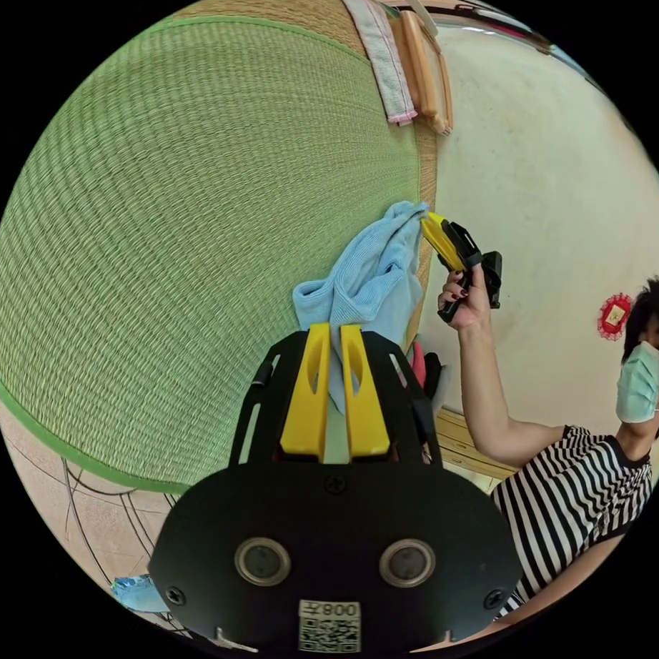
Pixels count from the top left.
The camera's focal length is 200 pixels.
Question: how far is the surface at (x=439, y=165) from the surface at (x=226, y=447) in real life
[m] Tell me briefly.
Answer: Approximately 1.065 m.

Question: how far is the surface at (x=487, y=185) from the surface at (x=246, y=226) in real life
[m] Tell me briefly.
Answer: Approximately 0.926 m.

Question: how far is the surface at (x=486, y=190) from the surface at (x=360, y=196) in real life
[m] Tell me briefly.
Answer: Approximately 0.733 m.

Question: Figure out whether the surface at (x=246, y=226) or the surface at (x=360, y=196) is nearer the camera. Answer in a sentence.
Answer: The surface at (x=246, y=226) is the nearer one.

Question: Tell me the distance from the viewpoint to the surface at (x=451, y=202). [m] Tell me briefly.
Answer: Somewhere near 0.673 m.

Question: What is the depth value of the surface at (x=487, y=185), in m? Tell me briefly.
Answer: Around 0.520 m.

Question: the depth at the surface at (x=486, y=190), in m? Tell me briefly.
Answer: 0.537 m.

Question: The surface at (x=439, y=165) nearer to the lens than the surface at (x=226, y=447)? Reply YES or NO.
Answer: NO

